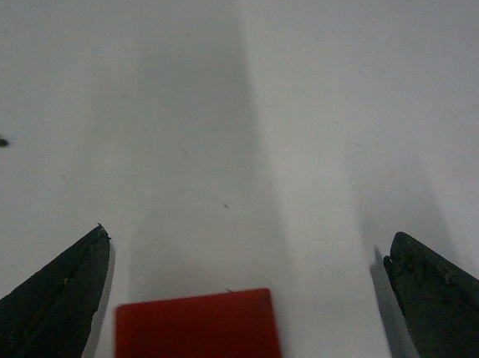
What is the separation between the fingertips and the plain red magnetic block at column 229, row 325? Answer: 2.4 cm
